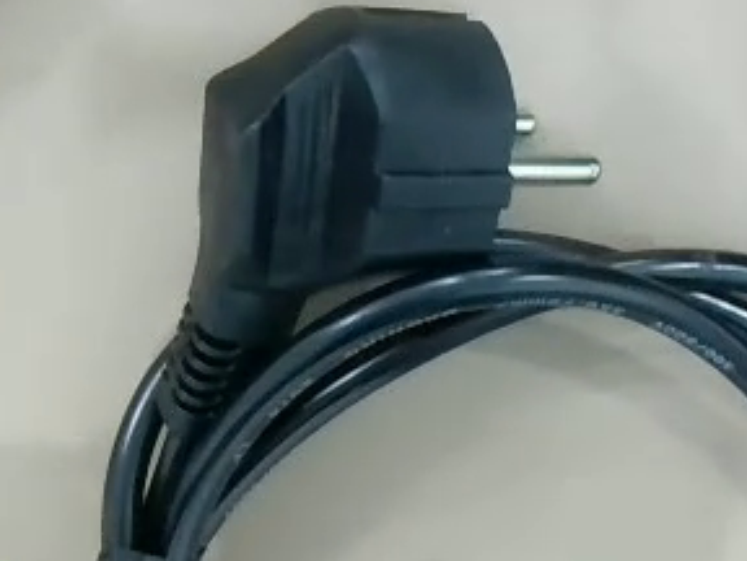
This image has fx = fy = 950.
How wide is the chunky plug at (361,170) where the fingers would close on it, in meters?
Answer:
0.046 m wide.
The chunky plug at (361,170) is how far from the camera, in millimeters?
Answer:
Looks like 118 mm.
